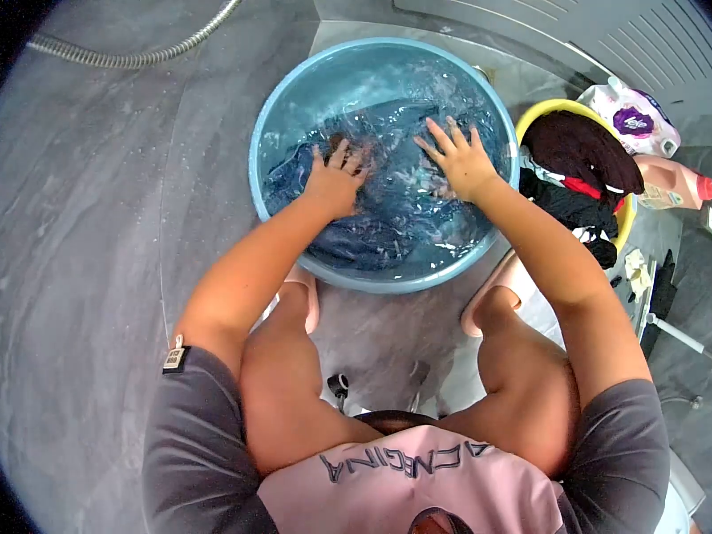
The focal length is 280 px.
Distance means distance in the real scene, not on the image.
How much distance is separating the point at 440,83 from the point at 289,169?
300 millimetres

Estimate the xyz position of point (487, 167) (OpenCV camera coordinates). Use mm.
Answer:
(200, -157, 370)

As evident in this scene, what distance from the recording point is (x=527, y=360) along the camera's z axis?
0.836 feet

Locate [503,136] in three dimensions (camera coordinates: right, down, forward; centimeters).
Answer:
(24.8, -22.8, 38.4)

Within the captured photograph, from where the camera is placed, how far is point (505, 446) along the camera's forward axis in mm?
173

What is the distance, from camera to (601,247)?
0.392 meters

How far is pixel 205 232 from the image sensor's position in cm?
36.9

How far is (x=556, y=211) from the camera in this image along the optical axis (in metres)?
0.429

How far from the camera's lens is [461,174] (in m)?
0.392

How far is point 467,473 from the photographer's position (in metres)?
0.160

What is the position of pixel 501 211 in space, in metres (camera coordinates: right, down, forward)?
(0.197, -0.078, 0.331)

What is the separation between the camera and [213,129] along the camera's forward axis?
0.314 m

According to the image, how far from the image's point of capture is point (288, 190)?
0.437m

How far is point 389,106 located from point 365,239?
0.775ft
